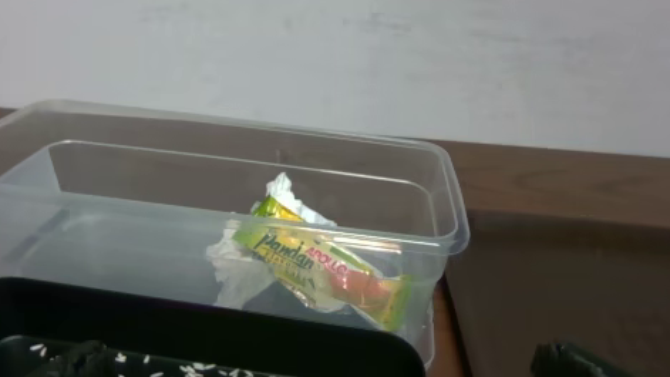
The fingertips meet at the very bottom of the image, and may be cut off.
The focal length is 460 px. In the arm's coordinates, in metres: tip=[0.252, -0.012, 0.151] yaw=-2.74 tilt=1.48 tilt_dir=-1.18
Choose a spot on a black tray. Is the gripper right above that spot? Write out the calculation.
Black tray: at (12, 313)
Going straight down, the gripper lands: below the image
Error right in the image ≈ -0.178 m
Error up in the image ≈ 0.141 m
Image right, in the arm's axes = (cos(yaw), sin(yaw)) = (cos(-2.74), sin(-2.74)) = (-0.920, -0.391)
Image up, in the arm's axes = (-sin(yaw), cos(yaw)) = (0.391, -0.920)
Move = error right · image right + error up · image up = -0.178 · (-0.920, -0.391) + 0.141 · (0.391, -0.920) = (0.219, -0.060) m
Target = tip + move = (0.252, -0.012) + (0.219, -0.060) = (0.471, -0.072) m
Distance to move = √(0.219² + (-0.060)²) = 0.227 m
Lined up (within 0.02 m)? 0.227 ≥ 0.02, so no
